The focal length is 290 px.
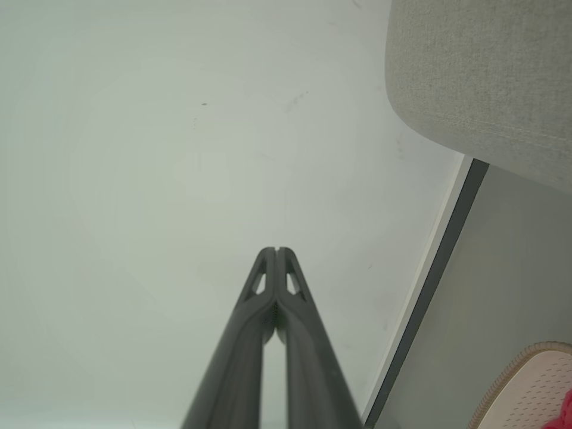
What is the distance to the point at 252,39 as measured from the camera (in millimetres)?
506

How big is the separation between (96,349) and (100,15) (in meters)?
0.783

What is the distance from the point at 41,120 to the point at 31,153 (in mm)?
70

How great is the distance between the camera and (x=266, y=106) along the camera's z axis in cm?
55.1

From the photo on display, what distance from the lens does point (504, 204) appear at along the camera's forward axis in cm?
58.2

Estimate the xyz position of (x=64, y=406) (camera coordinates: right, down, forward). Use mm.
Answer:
(-716, 619, 839)

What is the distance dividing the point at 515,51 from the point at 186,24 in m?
0.482

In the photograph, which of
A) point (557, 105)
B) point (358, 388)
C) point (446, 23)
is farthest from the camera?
point (358, 388)

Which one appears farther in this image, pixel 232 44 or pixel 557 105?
pixel 232 44

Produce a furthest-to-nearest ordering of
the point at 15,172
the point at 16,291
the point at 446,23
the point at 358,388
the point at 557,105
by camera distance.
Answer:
the point at 358,388 → the point at 16,291 → the point at 15,172 → the point at 446,23 → the point at 557,105

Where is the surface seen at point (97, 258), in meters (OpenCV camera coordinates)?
(-0.431, 0.100, 0.639)

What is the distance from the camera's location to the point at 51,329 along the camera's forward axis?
2.329ft

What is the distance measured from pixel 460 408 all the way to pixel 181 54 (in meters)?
0.939

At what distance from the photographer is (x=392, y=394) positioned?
0.912 m

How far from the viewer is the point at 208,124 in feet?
1.816

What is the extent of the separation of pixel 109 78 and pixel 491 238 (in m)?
0.804

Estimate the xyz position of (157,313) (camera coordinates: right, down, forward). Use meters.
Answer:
(-0.333, 0.255, 0.718)

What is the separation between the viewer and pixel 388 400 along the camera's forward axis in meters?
0.929

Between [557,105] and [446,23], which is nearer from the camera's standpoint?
[557,105]

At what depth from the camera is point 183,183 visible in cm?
59.3

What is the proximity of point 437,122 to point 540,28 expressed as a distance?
14.6 cm

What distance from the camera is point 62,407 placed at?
84.1 centimetres

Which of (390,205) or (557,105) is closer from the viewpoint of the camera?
(557,105)
